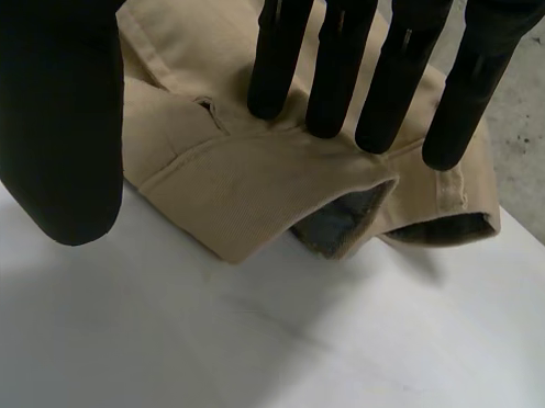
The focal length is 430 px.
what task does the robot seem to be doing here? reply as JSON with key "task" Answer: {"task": "handling a tan garment on a white surface, maybe to pick it up or fold it"}
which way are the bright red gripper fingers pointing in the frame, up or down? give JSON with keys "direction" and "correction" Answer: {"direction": "down", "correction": "the fingers are black, not bright red"}
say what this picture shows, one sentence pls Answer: A black robotic hand reaches over a tan garment with a dark inside, lying on a white surface with a grey speckled area behind it.
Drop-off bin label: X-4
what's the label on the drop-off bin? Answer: The drop-off bin label is X-4.
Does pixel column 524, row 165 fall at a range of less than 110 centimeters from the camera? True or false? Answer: True.
